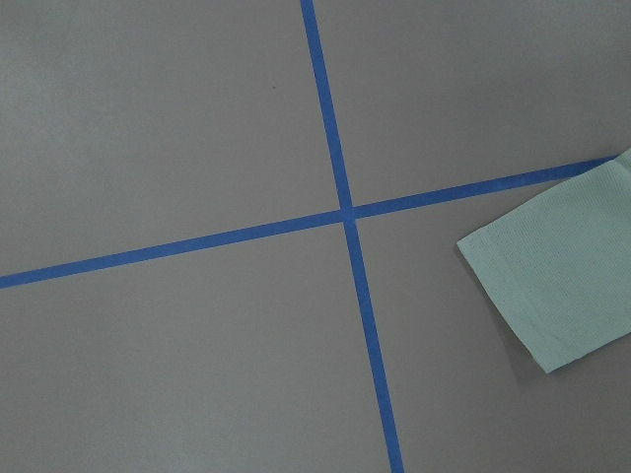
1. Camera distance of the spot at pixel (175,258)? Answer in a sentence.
It's 373mm away.
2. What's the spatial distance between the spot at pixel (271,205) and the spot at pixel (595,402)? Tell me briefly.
292mm
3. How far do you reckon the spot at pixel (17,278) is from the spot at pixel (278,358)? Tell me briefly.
Roughly 230mm.
